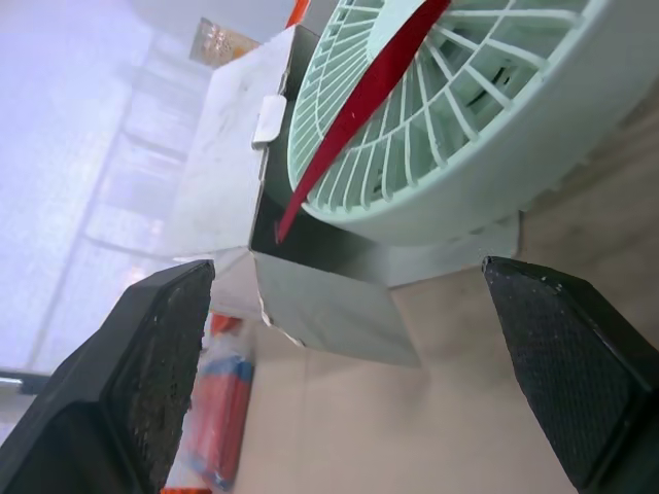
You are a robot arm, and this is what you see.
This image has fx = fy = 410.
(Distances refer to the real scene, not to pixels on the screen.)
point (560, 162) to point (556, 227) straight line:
61mm
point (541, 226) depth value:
149mm
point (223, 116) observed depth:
265mm
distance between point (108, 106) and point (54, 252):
297mm
